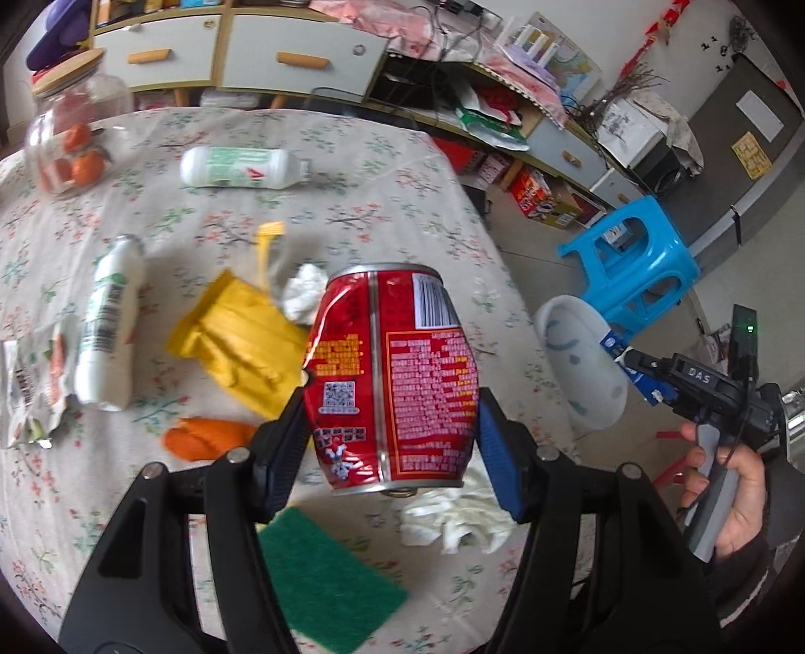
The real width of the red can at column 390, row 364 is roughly 5.6 cm.
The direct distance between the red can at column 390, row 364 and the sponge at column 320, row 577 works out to 12.0 cm.
